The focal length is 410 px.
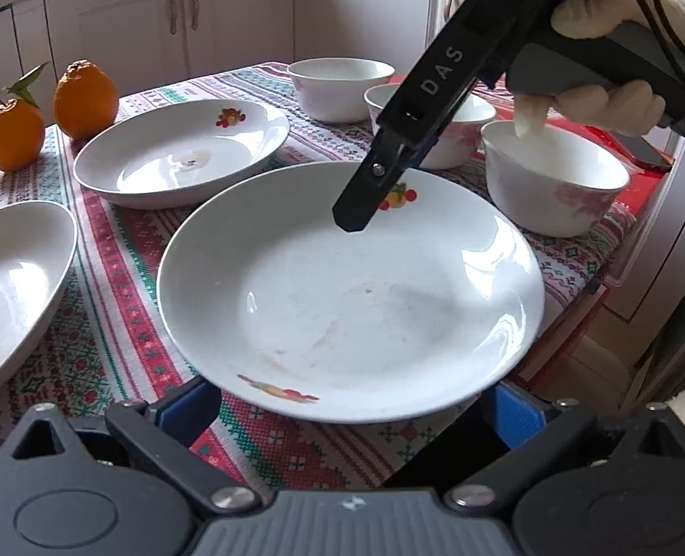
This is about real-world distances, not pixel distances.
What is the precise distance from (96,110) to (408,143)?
40.2 cm

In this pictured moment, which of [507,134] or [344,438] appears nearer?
[344,438]

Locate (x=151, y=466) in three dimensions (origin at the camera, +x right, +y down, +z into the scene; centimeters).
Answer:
(-3.9, 3.8, 7.0)

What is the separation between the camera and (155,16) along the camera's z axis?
0.853 meters

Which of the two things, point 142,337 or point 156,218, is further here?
point 156,218

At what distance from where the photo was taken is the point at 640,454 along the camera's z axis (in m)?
0.061

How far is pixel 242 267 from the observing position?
0.203 m

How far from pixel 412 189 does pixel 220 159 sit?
0.185m

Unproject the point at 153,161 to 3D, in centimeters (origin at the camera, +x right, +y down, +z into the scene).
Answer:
(-17.3, -10.6, 33.4)

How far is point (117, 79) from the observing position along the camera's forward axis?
35.13 inches

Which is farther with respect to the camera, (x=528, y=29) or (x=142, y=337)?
(x=142, y=337)

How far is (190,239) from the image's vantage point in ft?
0.621

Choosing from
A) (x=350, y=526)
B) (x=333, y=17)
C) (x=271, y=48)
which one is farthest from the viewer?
(x=271, y=48)

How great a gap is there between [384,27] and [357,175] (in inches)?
37.63

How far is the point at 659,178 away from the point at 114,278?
595mm

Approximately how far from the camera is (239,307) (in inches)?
7.46

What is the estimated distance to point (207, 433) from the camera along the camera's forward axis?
0.153 metres

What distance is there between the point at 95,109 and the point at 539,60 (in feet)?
1.428

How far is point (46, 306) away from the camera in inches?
6.22

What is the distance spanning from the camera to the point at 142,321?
19.6 cm

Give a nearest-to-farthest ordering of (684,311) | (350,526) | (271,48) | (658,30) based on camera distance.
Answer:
(350,526), (658,30), (684,311), (271,48)

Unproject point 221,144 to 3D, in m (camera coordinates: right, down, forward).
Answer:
(-0.111, -0.121, 0.350)

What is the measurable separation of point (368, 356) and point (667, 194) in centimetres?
77.0
